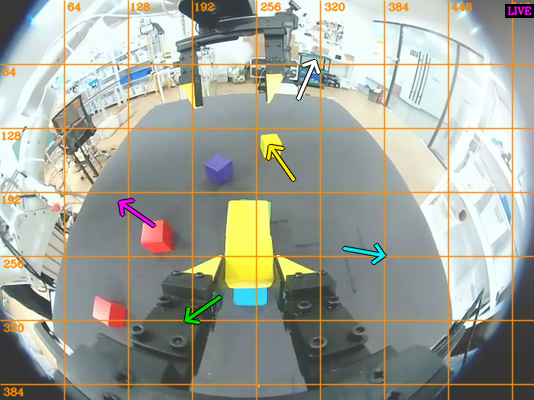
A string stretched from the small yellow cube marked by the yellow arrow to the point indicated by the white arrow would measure 420.5 cm.
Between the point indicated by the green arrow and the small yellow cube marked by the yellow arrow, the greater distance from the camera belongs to the small yellow cube marked by the yellow arrow.
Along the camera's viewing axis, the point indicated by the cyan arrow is 18.5 cm out.
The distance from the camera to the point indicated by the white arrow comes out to 300.2 cm.
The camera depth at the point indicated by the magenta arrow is 24.0 cm.
